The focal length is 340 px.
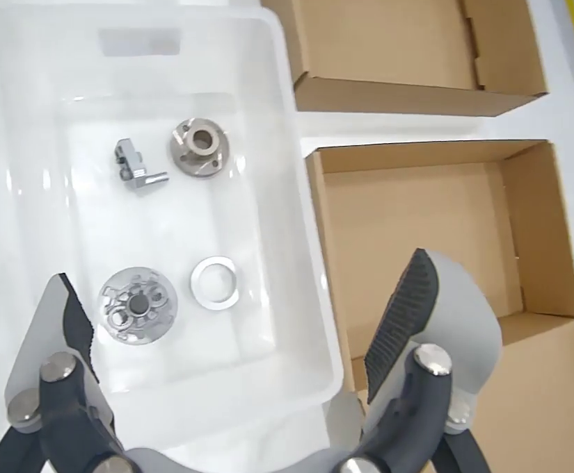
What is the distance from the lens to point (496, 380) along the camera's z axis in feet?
1.06

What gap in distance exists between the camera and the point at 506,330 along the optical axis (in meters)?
0.38

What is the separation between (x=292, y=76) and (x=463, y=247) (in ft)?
0.94

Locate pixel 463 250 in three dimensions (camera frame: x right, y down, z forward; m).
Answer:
(0.210, 0.019, 0.417)

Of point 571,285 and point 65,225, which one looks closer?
point 65,225

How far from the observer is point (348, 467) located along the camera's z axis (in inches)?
2.29

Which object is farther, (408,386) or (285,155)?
(285,155)

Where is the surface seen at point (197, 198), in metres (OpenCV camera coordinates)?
(-0.086, -0.033, 0.312)

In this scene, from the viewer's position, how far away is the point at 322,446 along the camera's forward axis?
0.33 m

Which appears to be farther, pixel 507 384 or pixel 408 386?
pixel 507 384

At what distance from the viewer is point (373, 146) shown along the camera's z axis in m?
0.32

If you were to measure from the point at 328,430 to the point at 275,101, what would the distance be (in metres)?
0.31

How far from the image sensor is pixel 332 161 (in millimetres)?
329

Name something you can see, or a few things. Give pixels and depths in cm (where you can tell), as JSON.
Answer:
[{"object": "small bracket", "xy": [135, 167], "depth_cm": 27.6}, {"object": "flat washer", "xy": [216, 283], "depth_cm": 31.2}, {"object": "perforated disc", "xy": [138, 305], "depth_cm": 23.9}, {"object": "clear plastic tray", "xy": [296, 205]}, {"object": "flanged hub", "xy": [196, 148], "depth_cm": 29.5}]

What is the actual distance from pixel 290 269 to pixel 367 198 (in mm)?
144

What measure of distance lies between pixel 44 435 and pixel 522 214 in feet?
1.68

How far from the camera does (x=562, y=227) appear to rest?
39.6 cm

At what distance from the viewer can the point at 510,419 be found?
31.6 cm
